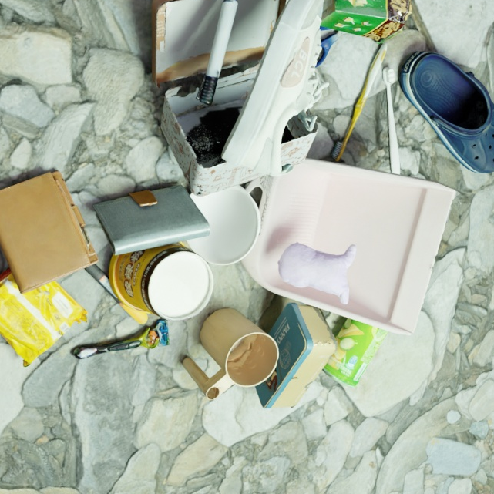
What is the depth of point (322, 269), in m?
0.971
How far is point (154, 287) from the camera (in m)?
0.890
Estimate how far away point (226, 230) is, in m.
0.962
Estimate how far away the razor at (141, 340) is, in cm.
100.7
